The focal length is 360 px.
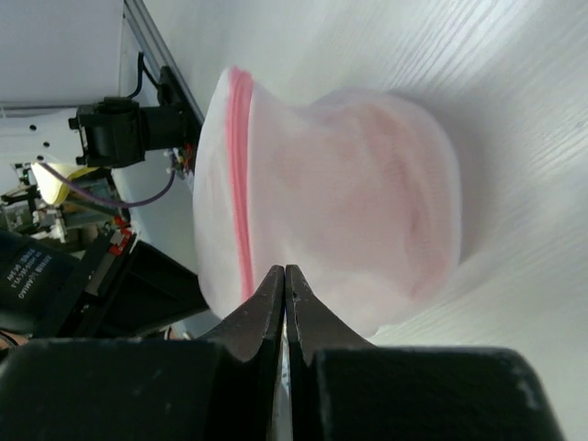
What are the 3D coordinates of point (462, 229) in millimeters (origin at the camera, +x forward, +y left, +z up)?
(231, -109, -4)

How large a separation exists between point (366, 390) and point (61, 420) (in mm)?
26

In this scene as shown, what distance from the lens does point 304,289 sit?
11.3cm

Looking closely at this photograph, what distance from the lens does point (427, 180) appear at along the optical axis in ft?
0.757

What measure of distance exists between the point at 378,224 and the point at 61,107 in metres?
0.814

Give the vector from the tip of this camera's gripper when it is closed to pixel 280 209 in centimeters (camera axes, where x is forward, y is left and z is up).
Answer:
(5.2, 0.4, 2.8)

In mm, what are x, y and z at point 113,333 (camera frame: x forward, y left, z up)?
(226, 114, -69)

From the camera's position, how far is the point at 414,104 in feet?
0.778

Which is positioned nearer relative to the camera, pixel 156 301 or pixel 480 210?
pixel 480 210

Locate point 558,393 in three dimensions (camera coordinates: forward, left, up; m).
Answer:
(0.207, -0.154, -0.099)

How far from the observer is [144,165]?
2.562 feet

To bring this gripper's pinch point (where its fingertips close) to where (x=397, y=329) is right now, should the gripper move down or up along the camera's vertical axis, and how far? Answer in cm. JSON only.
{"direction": "down", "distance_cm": 6.7}

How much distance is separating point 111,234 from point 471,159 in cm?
23.4

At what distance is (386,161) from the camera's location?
0.774ft

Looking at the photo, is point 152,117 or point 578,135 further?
point 152,117

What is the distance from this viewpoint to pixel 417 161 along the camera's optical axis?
0.232 m

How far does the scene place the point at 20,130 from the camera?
0.411m

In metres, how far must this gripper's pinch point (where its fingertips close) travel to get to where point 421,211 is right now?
0.126

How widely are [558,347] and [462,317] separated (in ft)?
0.184

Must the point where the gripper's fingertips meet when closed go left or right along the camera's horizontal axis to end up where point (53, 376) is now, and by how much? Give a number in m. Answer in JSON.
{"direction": "left", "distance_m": 0.018}

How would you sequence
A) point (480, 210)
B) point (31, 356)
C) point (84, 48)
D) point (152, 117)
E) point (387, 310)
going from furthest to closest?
point (84, 48) → point (152, 117) → point (387, 310) → point (480, 210) → point (31, 356)

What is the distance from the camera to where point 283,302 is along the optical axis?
4.10 inches

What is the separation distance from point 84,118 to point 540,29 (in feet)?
1.494

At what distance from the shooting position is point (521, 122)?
19.0 centimetres

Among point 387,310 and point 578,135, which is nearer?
point 578,135

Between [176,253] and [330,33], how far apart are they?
0.566m

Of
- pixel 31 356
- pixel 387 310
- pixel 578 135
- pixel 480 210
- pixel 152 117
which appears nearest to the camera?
pixel 31 356
